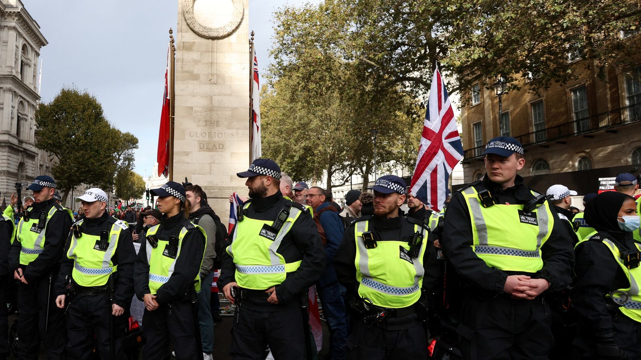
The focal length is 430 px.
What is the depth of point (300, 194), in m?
6.797
